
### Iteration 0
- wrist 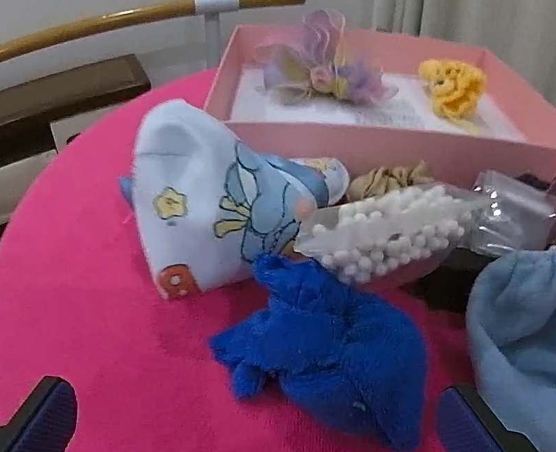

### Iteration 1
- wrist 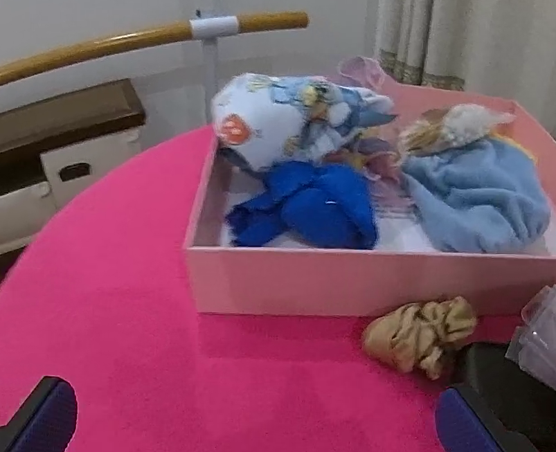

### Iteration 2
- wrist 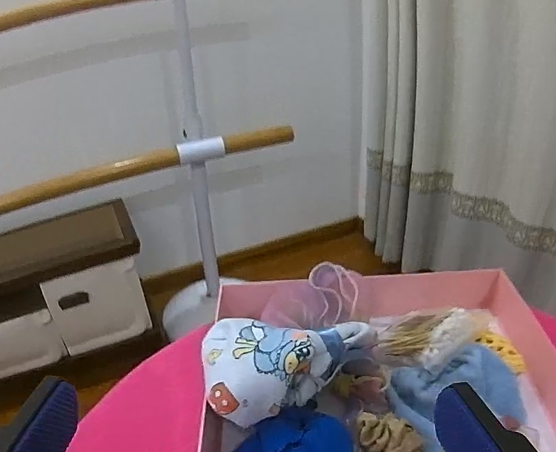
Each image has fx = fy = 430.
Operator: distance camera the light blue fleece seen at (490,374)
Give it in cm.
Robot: 31.5 cm
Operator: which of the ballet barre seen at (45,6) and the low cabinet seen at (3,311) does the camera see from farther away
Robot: The low cabinet
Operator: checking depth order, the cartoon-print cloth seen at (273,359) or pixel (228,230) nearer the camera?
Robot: The cartoon-print cloth seen at (273,359)
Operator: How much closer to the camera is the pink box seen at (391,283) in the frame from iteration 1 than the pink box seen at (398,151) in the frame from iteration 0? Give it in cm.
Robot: 5.8 cm
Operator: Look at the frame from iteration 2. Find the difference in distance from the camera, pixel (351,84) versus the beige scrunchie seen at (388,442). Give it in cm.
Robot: 148.6 cm
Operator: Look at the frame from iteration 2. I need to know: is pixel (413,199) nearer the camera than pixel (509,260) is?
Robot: No
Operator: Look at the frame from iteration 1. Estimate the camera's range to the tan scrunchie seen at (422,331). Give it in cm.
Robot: 20.8 cm
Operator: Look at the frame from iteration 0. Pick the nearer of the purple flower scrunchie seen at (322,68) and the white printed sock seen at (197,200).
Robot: The white printed sock
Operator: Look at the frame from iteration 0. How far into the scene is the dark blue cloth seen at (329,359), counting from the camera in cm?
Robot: 18.5 cm
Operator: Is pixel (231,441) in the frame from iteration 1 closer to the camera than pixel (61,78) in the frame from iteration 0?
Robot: Yes
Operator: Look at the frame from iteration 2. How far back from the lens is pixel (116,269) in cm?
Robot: 121.4 cm
